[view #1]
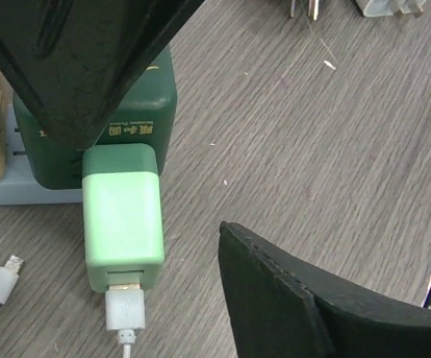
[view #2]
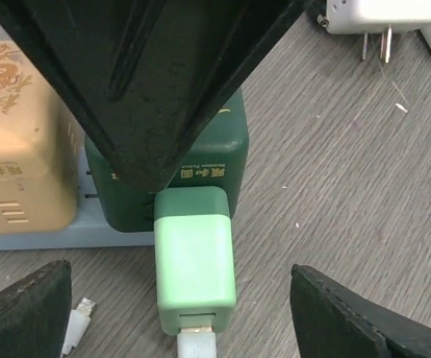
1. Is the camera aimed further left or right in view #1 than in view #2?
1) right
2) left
1
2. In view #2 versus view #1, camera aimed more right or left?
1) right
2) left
2
